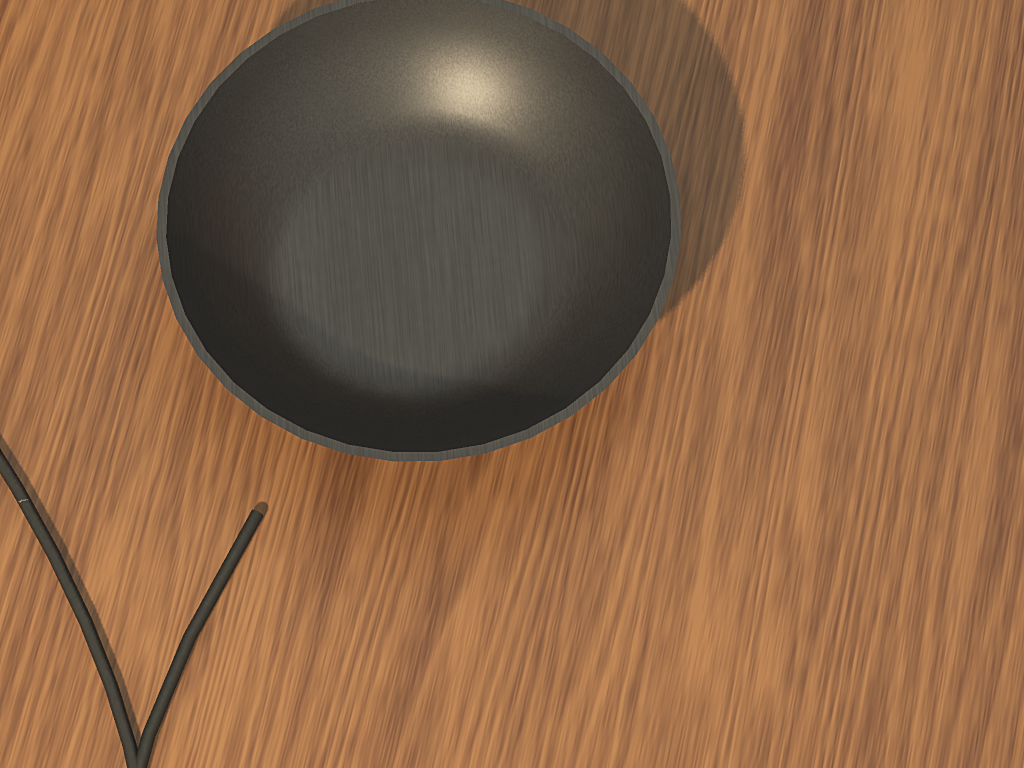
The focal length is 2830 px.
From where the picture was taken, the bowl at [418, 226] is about 36 inches away.
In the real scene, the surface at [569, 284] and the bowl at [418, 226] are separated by 2 inches, point to point.
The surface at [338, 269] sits 36 inches from the camera.
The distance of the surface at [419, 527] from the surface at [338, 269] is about 4 inches.
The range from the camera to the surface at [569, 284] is 35 inches.
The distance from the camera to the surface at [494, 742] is 33 inches.
